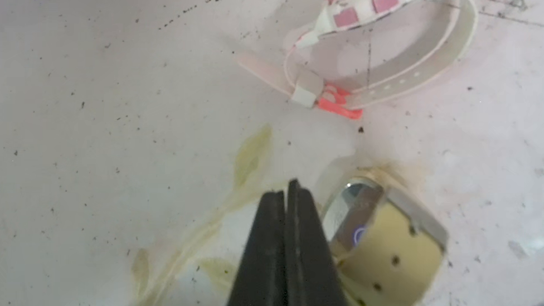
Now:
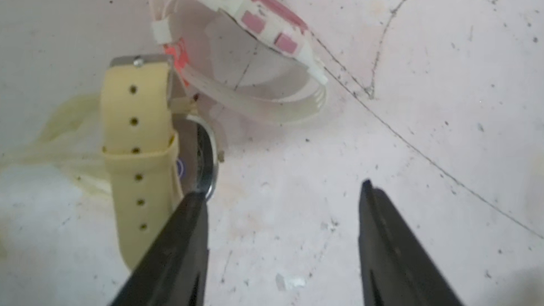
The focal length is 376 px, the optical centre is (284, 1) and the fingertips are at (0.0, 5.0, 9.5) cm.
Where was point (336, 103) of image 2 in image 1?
[483, 34]
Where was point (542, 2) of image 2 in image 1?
out of view
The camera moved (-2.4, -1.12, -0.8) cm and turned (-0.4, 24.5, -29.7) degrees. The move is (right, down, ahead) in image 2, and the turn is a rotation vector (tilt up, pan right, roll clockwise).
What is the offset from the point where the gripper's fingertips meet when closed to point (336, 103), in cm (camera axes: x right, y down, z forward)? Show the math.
In image 1: (483, 34)
Lens distortion: small
Corrected for the turn = (483, 34) rotated by (0.4, -24.5, 29.7) degrees = (276, 74)
Parallax in x = 276 - 336 = -60 px
Pixels from centre = 276 - 284 = -8 px
Depth = (focal length * move right - pixels from centre * move ahead) / parallax = (376 * (-2.4) - (-8) * (-0.8)) / (-60) = (-902.4 - 6.4) / (-60) = -908.8 / (-60) = 15.1 cm
Right of the camera ~ 2.1 cm
Down from the camera ~ 3.8 cm
From the fingertips = (right, down, depth) - fingertips = (2.1, 3.8, 15.1) - (0.0, 5.0, 9.5) = (2.1, -1.2, 5.6) cm
If I closed now, would that point be between the fingertips? no
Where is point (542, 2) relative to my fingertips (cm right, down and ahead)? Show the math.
In image 1: out of view, so can't triangulate
Depth by eye ~ 17.6 cm
Right of the camera = (x - centre x) * depth / focal length = (542 - 284) * 17.6 / 376 = 12.1 cm
Down from the camera = (y - centre y) * depth / focal length = (2 - 1) * 17.6 / 376 = 0.0 cm
From the fingertips = (right, down, depth) - fingertips = (12.1, 0.0, 17.6) - (0.0, 5.0, 9.5) = (12.1, -5.0, 8.1) cm
If I closed now, would that point be between the fingertips? no
